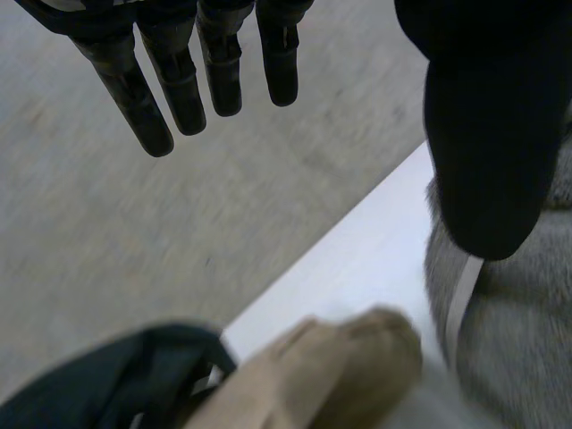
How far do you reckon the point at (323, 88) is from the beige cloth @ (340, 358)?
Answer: Around 0.49 metres.
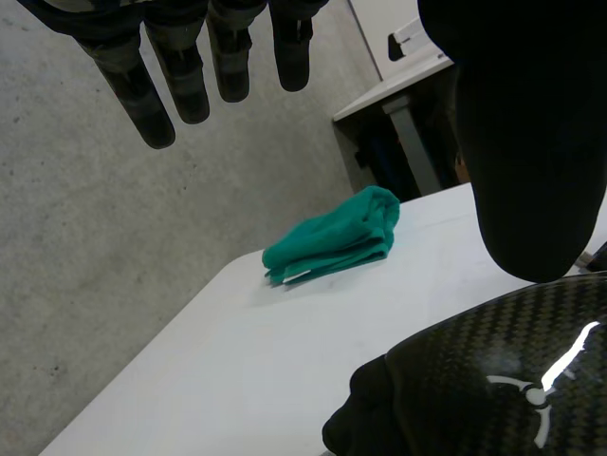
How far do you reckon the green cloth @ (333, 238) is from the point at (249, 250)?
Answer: Around 0.50 metres.
